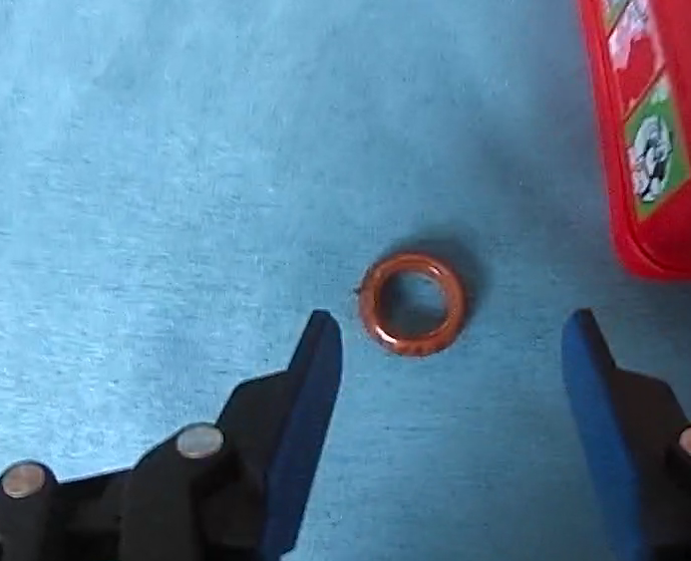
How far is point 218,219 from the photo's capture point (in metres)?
0.171

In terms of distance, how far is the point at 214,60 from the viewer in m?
0.188

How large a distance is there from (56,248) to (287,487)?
0.391 ft

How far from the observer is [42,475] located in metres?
0.078

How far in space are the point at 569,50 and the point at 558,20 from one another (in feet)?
0.045

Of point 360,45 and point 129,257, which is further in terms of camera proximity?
point 360,45

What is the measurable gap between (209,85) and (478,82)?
8.5cm

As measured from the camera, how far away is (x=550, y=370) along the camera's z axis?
6.21 inches

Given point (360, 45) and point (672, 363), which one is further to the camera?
point (360, 45)

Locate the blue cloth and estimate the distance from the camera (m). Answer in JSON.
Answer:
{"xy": [152, 25], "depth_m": 0.193}

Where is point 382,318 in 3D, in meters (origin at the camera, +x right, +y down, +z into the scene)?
(0.009, 0.010, 0.162)

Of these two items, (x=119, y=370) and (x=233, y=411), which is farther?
(x=119, y=370)

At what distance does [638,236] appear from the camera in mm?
155

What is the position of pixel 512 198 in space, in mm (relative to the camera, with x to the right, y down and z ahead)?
(48, -23, 173)

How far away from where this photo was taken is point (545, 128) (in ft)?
0.592

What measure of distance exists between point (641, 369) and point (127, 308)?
0.466 ft

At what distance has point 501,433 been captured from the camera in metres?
0.153

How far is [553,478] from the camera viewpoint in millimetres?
149
